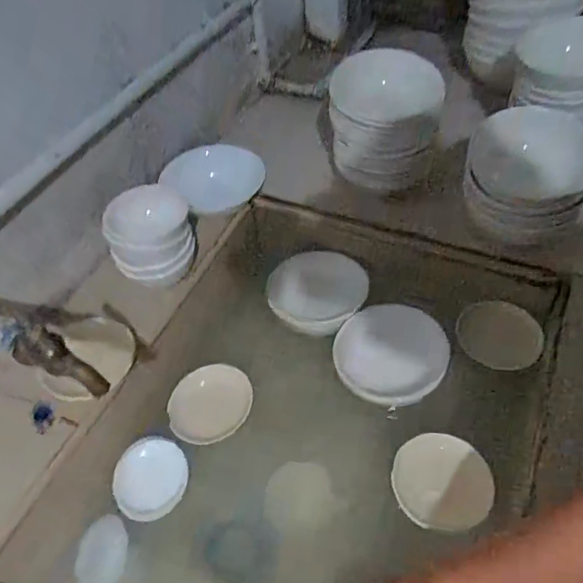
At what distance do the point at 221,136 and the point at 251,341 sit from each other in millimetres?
514

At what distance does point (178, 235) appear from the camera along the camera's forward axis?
651mm

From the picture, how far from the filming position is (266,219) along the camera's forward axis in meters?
0.788

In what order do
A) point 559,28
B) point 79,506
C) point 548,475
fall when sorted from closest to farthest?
point 548,475, point 79,506, point 559,28

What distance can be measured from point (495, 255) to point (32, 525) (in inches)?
25.77

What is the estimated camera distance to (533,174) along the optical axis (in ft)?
2.374

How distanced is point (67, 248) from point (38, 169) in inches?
4.18

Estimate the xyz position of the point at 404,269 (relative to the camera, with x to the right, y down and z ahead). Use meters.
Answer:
(0.164, -0.032, 0.753)

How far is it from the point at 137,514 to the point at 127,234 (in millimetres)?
329

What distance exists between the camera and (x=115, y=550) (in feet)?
1.971

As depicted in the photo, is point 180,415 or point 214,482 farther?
point 214,482

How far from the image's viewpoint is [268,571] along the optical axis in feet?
2.131

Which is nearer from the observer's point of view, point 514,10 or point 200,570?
point 200,570

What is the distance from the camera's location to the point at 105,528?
0.612 m

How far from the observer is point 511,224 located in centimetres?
67.1

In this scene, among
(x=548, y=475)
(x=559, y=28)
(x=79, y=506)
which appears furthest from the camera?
(x=559, y=28)

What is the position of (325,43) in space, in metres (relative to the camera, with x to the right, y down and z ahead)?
(0.065, -0.473, 0.987)

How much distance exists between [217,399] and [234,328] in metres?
0.130

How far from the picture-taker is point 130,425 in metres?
0.709

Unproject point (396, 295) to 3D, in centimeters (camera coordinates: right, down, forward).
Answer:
(15.6, 0.6, 76.8)

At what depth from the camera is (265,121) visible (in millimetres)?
1011

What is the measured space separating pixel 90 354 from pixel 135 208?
0.188 m
